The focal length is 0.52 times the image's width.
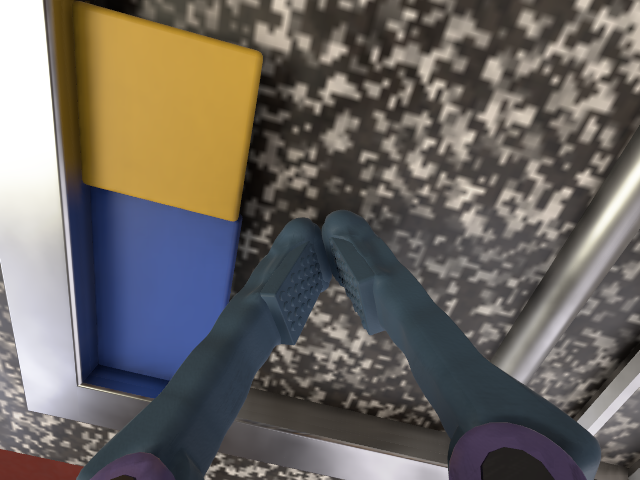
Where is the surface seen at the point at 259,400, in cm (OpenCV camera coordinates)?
(-3.2, 8.5, 18.1)

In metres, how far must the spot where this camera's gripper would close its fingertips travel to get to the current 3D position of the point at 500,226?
0.070

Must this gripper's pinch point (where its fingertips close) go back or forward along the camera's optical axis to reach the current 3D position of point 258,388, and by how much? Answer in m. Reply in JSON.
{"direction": "forward", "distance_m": 0.051}

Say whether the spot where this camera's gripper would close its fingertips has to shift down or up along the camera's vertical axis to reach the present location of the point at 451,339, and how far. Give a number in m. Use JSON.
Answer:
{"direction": "down", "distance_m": 0.019}

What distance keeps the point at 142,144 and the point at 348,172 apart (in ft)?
0.246

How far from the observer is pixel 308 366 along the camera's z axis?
0.177 metres

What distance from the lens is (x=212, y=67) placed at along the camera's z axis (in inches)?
4.29

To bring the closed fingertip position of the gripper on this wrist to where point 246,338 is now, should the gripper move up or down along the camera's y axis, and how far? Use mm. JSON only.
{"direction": "down", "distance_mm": 25}

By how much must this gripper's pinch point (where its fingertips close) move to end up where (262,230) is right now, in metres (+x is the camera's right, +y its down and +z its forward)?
(-0.027, -0.006, 0.010)

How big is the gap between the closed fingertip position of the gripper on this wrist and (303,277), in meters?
0.025

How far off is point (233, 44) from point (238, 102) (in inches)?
0.66

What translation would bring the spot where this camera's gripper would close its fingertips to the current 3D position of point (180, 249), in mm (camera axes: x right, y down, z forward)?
(-61, 2, 7)

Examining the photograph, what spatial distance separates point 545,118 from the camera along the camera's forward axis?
120mm

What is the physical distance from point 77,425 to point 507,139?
277 millimetres

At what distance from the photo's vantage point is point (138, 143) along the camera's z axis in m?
0.121

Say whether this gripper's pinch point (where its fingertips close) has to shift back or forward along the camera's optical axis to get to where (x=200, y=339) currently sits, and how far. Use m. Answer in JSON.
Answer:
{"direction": "forward", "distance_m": 0.028}

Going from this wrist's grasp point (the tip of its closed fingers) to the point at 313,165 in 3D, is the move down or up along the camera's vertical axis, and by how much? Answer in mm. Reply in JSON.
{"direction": "up", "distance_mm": 30}

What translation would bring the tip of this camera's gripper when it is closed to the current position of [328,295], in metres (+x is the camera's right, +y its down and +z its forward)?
(0.001, 0.024, 0.022)

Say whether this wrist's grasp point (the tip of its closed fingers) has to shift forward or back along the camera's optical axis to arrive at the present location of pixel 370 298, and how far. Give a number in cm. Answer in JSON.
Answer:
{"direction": "back", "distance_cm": 3.8}

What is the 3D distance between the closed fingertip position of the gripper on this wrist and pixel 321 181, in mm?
25
